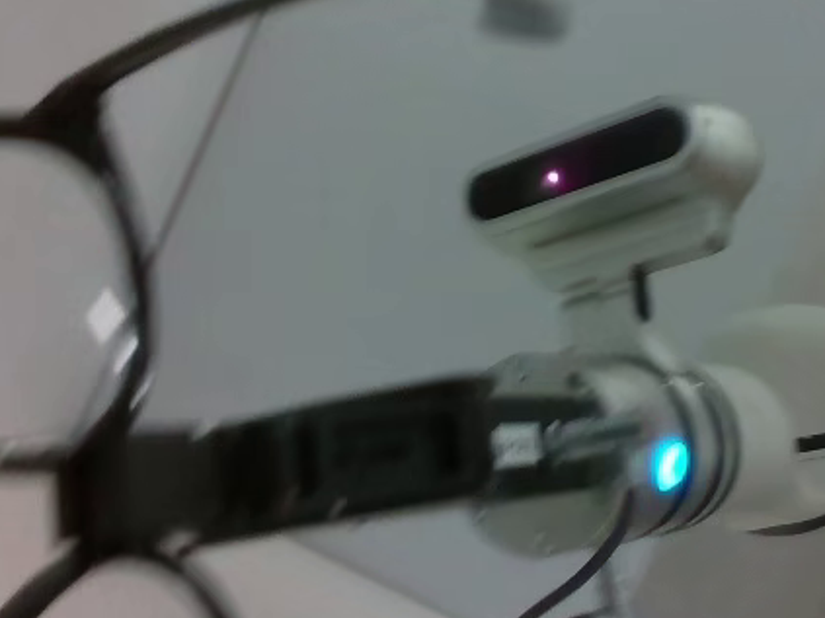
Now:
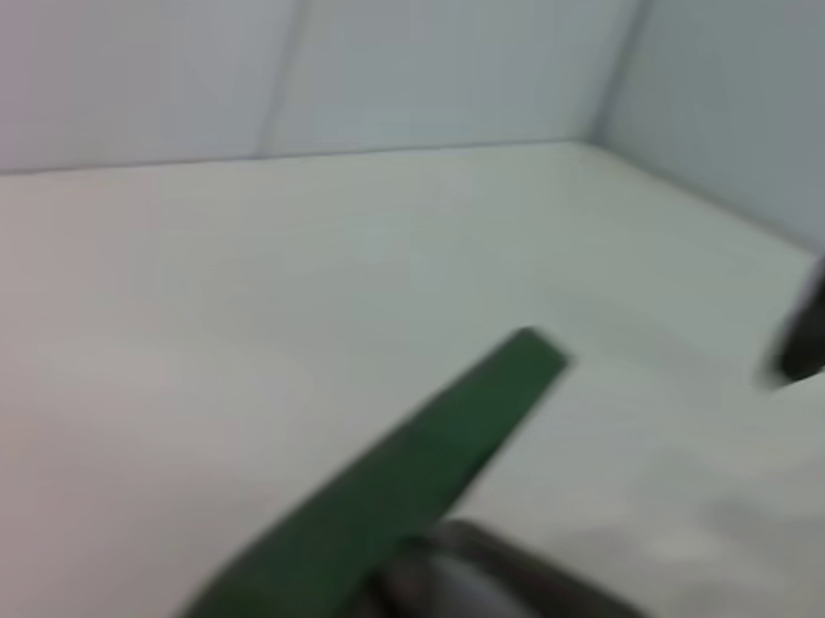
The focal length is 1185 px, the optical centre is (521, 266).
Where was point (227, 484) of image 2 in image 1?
out of view
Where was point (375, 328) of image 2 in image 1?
out of view
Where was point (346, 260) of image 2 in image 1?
out of view
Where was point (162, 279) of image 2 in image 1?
out of view
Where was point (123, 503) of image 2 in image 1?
out of view
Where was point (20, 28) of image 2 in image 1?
out of view
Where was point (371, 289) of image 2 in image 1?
out of view
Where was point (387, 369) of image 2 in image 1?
out of view
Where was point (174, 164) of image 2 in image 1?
out of view
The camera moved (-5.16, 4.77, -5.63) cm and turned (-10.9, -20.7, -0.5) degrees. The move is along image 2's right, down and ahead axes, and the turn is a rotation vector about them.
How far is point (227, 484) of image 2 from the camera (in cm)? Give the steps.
In image 1: out of view, so can't triangulate
Estimated depth ≈ 34.0 cm
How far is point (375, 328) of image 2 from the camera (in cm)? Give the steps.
In image 1: out of view, so can't triangulate
Estimated depth ≈ 47.2 cm
